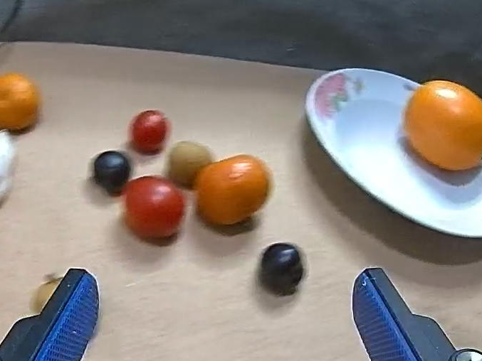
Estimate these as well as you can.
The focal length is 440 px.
Question: If this image loads line by line from the top down, which of the smaller tomato at (149,130) or the dark grape at (281,268) appears on screen first?
Answer: the smaller tomato

Question: Which direction, left or right as seen in the image, should the small mandarin at (12,101) be nudged to get it closer to the brown longan?
Answer: right

Question: Reading the photo as a north-up map, which of the small mandarin at (12,101) or the red tomato at (153,207) would you reach first when walking in from its southern edge?
Answer: the red tomato

Question: To push the small mandarin at (12,101) away from the dark grape at (281,268), which side of the small mandarin at (12,101) does my hand go on, left or right, from the camera's view?
Answer: right

Question: To find the red tomato at (153,207) in the image after spotting the dark grape at (281,268), should I look right or left?
Answer: left

